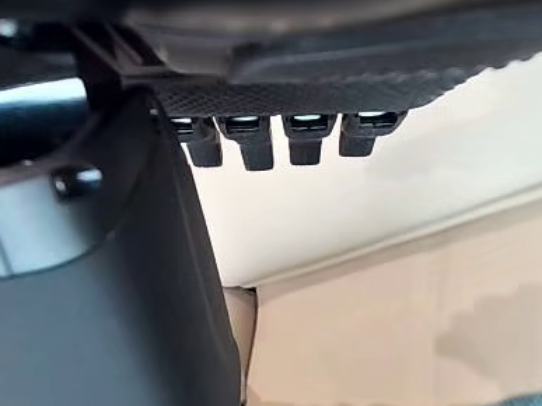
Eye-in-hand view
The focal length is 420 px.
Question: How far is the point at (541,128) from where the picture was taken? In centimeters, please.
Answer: I'd estimate 17.7 centimeters.

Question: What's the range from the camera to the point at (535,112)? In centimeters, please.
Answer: 17.3 centimeters, roughly.

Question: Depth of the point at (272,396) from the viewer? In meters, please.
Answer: It's about 0.368 meters away.

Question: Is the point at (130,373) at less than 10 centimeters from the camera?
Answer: yes

